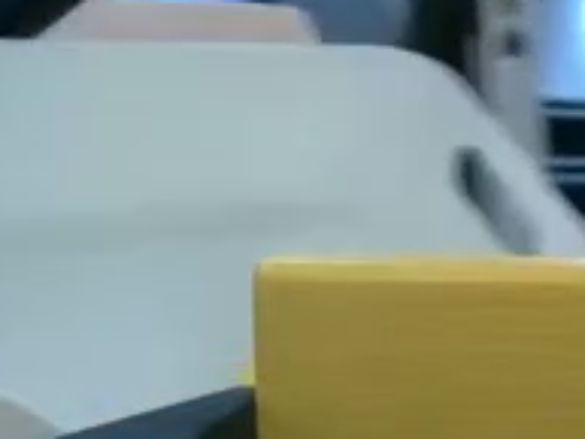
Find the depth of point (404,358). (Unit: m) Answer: Roughly 0.09 m from the viewpoint.
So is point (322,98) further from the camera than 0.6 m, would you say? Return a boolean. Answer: false
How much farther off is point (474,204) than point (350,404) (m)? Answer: 0.25 m farther.
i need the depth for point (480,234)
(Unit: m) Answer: Approximately 0.33 m.
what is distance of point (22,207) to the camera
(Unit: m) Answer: Roughly 0.31 m from the viewpoint.
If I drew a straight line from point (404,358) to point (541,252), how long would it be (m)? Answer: Around 0.22 m.
